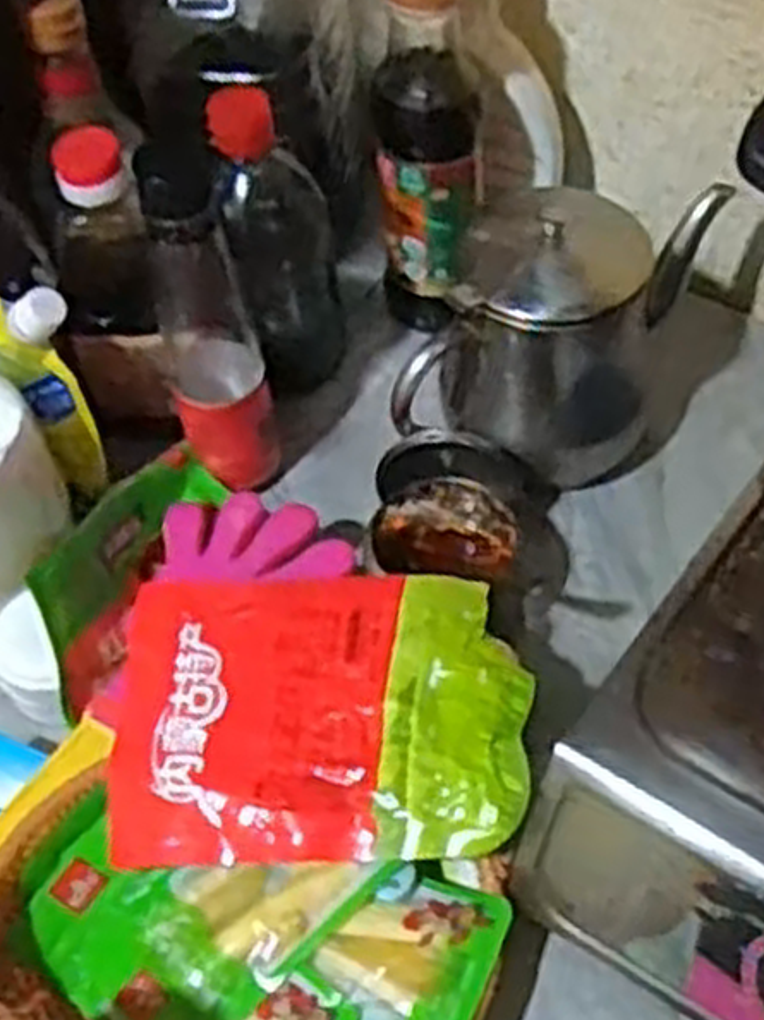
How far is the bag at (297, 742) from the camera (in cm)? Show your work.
Edges: (116, 723), (528, 723)
Actual span ≈ 19.3 cm
Span in the image = 528 − 116 = 412 px
Focal length ≈ 1360 px
Distance from the camera = focal length × actual span ÷ span in the image = 1360 × 19.3 ÷ 412 = 63.7 cm
